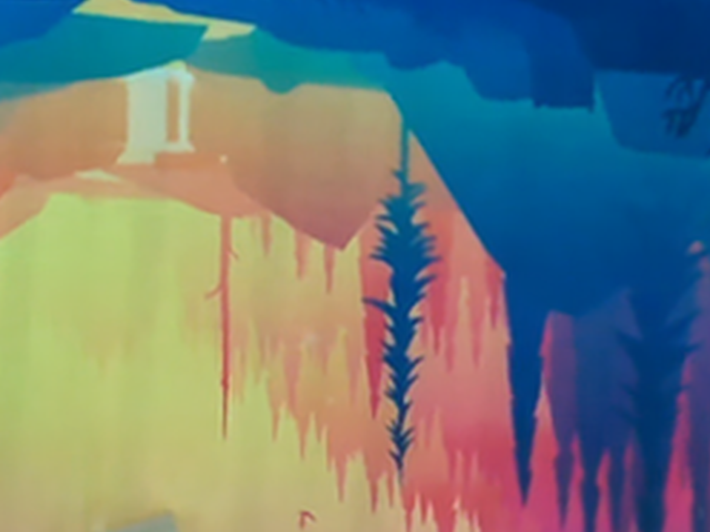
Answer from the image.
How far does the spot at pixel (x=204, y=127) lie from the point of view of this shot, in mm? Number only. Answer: 418
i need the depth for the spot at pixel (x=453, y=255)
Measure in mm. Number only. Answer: 433
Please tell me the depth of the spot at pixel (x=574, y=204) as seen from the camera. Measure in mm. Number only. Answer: 440
